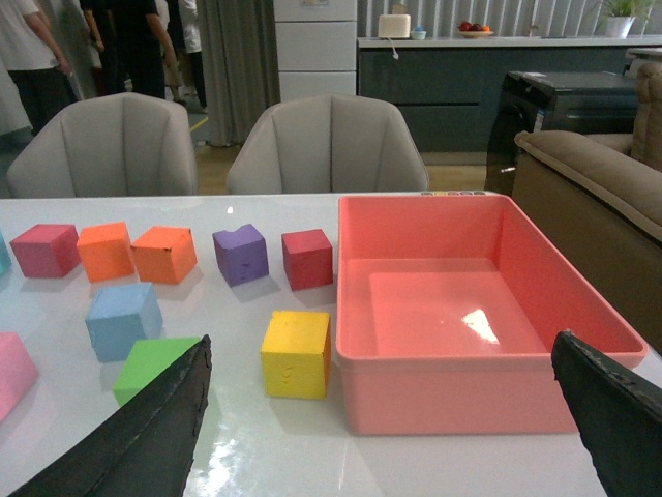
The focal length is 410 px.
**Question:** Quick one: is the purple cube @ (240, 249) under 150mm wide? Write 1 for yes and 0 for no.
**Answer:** 1

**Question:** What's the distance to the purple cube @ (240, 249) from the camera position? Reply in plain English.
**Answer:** That's 561mm.

